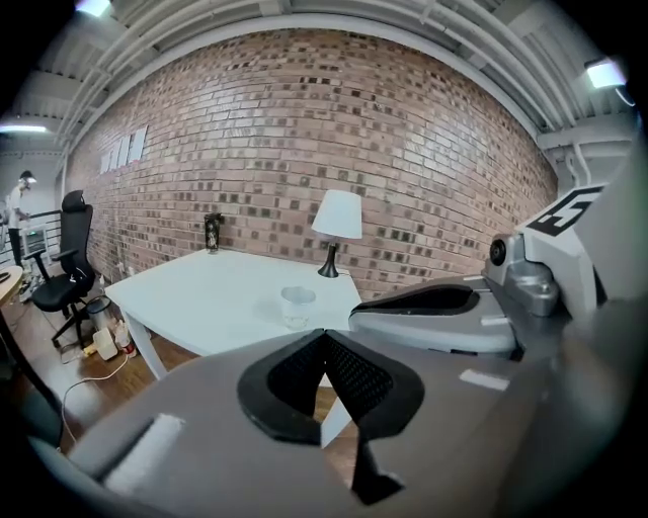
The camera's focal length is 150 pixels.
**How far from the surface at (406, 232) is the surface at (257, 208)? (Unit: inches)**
31.8 inches

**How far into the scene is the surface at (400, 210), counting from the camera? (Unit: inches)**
29.3 inches

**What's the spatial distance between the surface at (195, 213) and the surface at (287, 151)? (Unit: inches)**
25.8 inches

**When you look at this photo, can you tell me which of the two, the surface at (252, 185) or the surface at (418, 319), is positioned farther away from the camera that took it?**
the surface at (252, 185)

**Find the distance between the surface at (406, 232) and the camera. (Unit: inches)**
30.4 inches

